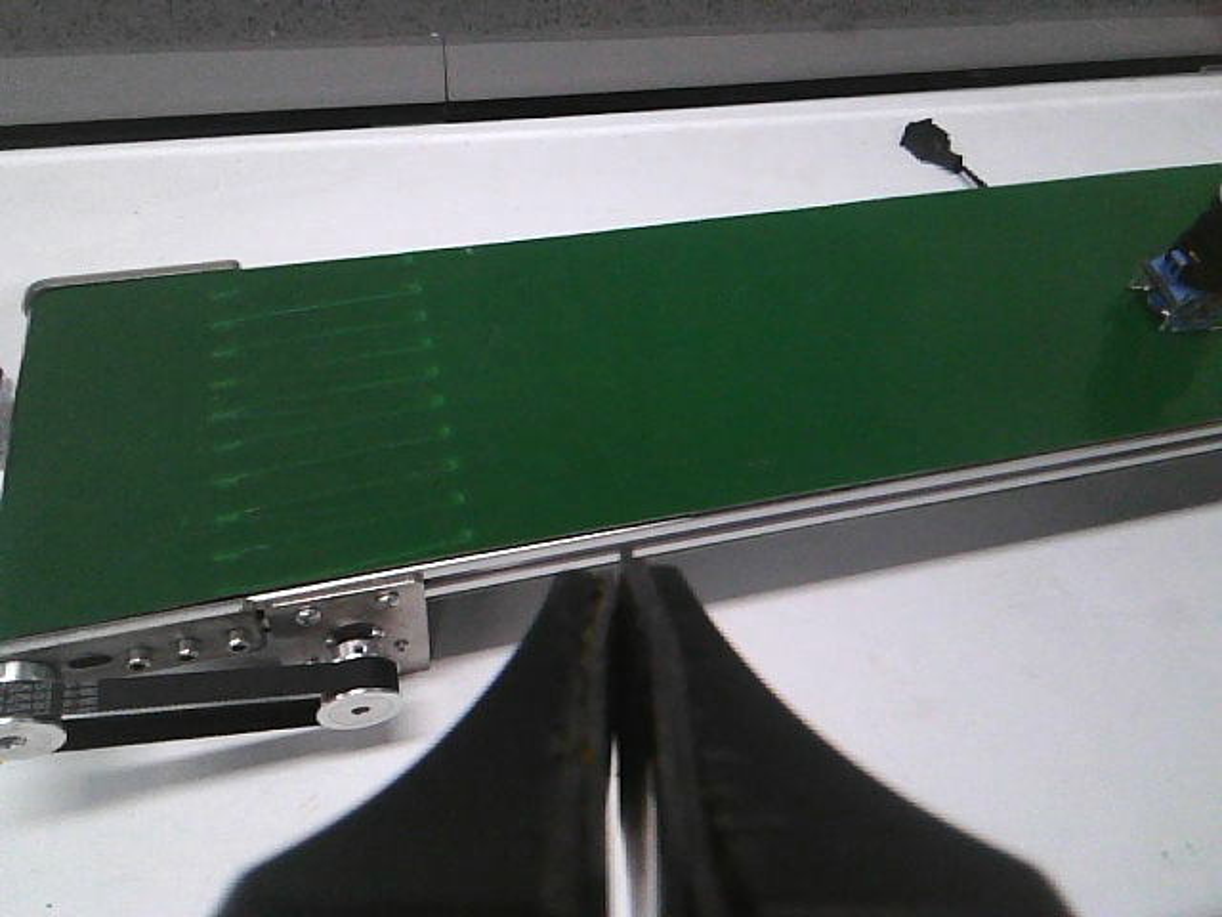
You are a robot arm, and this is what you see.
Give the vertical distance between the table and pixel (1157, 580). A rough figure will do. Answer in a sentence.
It's 0 millimeters up.
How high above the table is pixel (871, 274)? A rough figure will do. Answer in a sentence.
Its height is 68 millimeters.
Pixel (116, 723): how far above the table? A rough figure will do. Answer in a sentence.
Its height is 52 millimeters.
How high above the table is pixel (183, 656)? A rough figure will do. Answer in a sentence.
Its height is 57 millimeters.
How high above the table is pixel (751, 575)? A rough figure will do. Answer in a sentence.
It's 0 millimeters up.
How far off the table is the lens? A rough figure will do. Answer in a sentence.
It's 342 millimeters up.
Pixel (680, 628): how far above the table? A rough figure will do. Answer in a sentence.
It's 248 millimeters up.
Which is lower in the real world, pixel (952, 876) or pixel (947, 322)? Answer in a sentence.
Pixel (947, 322) is lower.
